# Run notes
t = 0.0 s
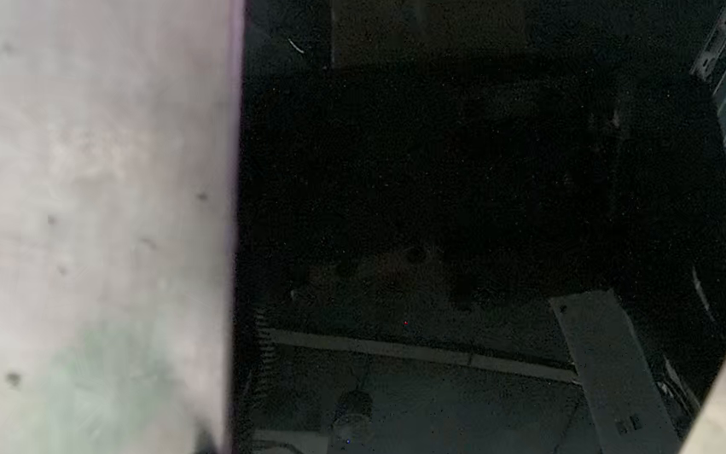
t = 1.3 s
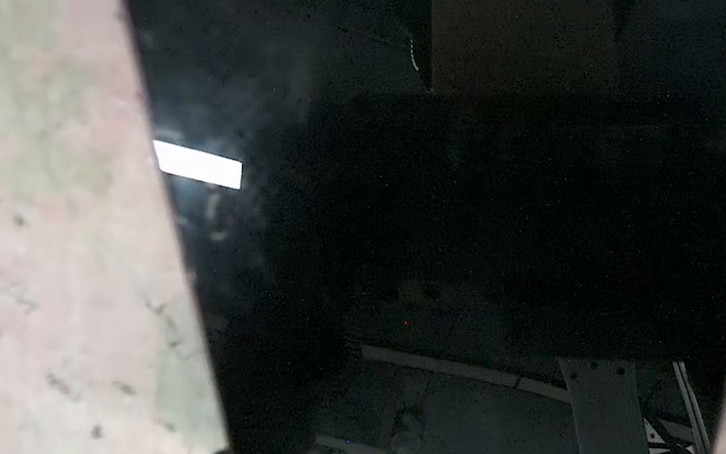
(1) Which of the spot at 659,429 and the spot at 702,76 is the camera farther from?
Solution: spot at 659,429
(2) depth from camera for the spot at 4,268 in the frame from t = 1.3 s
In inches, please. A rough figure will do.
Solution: 4
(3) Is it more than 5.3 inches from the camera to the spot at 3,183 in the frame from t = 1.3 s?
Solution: No
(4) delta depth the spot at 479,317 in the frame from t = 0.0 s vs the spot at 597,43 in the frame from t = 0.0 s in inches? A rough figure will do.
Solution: 1
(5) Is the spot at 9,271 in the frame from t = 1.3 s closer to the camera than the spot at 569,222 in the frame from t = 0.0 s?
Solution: No
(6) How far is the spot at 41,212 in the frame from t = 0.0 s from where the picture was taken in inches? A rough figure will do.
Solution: 3
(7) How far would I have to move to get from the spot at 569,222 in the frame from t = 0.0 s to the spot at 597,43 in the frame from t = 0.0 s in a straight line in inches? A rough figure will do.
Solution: 1
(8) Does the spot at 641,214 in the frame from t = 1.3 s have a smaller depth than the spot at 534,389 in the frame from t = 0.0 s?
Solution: Yes
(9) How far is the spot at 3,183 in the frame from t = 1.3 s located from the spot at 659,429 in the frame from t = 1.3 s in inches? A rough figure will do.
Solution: 4
